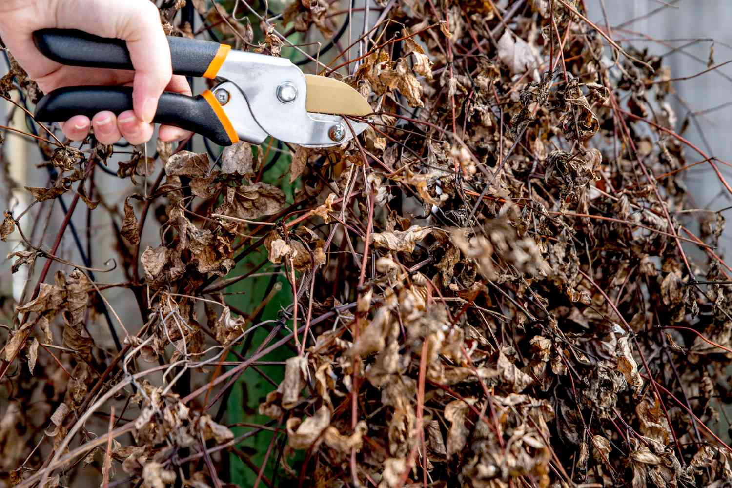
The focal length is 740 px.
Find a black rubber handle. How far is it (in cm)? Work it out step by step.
Location: (123, 101)
Edges: (42, 98), (218, 118)
Size in the image = √((218 - 42)² + (118 - 98)²) = 177 px
Actual size ≈ 10.8 cm
Depth = focal length × actual size / size in the image = 740 × 10.8 / 177 = 45.2 cm
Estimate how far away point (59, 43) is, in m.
0.43
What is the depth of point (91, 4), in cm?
42.5
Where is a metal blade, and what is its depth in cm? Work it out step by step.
Location: (334, 97)
Edges: (307, 89), (373, 111)
Size in the image = √((373 - 307)² + (111 - 89)²) = 70 px
Actual size ≈ 4.3 cm
Depth = focal length × actual size / size in the image = 740 × 4.3 / 70 = 45.5 cm
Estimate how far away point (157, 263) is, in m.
0.47
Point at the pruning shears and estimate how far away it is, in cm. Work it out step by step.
Location: (220, 108)
Edges: (39, 49), (367, 113)
Size in the image = √((367 - 39)² + (113 - 49)²) = 334 px
Actual size ≈ 21.0 cm
Depth = focal length × actual size / size in the image = 740 × 21.0 / 334 = 46.5 cm
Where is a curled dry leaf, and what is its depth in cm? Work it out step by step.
Location: (401, 238)
Edges: (373, 243), (431, 231)
Size in the image = √((431 - 373)² + (243 - 231)²) = 59 px
Actual size ≈ 3.5 cm
Depth = focal length × actual size / size in the image = 740 × 3.5 / 59 = 43.9 cm
